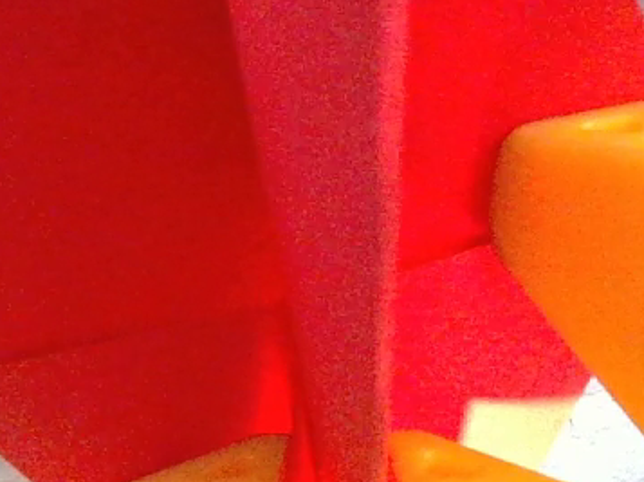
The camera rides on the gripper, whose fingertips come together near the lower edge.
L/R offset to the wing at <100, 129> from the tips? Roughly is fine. 1in to the left.
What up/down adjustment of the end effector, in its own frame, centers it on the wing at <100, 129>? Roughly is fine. 2in up.
